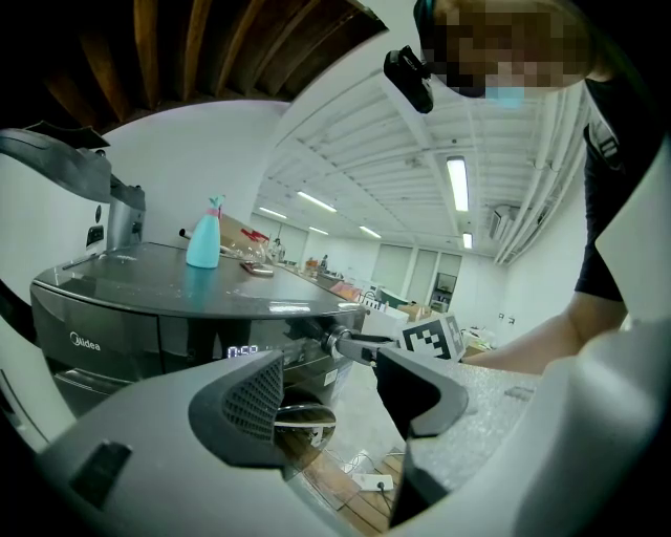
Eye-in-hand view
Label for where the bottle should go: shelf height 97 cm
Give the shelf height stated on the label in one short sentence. The shelf height is 97 cm.
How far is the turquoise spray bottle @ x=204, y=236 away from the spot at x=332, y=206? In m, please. Around 4.56 m.
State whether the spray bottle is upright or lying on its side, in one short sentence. The spray bottle is upright.
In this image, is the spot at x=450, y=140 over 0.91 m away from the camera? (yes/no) yes
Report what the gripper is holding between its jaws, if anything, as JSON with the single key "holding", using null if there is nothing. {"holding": null}
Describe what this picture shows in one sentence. A wide-angle view from a gripper shows its jaws in front of a dark Midea appliance with a turquoise spray bottle on top, in a white room with ceiling lights and a person at the right.
